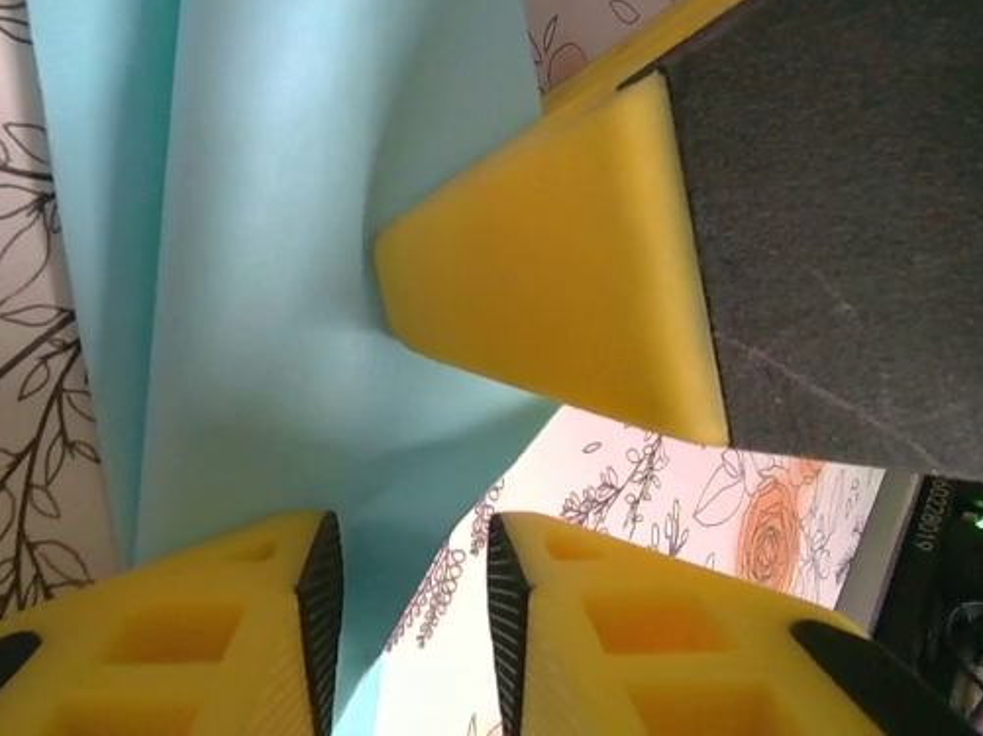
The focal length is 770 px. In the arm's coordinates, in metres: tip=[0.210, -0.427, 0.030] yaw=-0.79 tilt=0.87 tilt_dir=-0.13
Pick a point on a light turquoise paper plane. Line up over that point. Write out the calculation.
Light turquoise paper plane: at (350, 67)
Spot straight below the gripper: (378, 534)
Gap right in the image ~ -0.011 m
Gap up in the image ~ 0.056 m
Image right, in the arm's axes = (cos(yaw), sin(yaw)) = (cos(-0.79), sin(-0.79)) = (0.704, -0.710)
Image up, in the arm's axes = (-sin(yaw), cos(yaw)) = (0.710, 0.704)
Move = gap right * image right + gap up * image up = -0.011 * (0.704, -0.710) + 0.056 * (0.710, 0.704) = (0.032, 0.047) m
Goal = tip + move = (0.210, -0.427) + (0.032, 0.047) = (0.242, -0.380) m
Distance to move = sqrt(0.032**2 + 0.047**2) = 0.057 m
Lined up already (within 0.02 m)? 0.057 >= 0.02, so no
